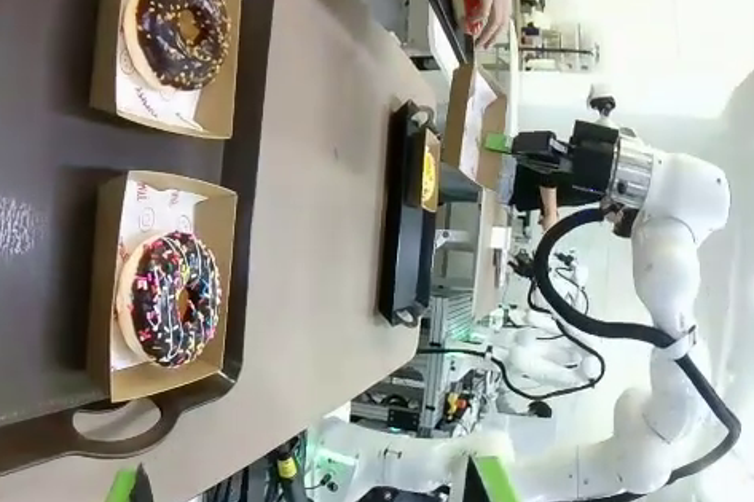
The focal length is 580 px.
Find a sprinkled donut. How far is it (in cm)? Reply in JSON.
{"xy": [169, 289], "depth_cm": 37.8}
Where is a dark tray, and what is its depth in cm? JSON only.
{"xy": [39, 152], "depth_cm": 30.5}
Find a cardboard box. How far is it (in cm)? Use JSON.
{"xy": [110, 85], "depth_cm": 30.8}
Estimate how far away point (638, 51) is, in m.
4.06
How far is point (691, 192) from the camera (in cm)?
62.8
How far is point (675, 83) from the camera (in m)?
3.92
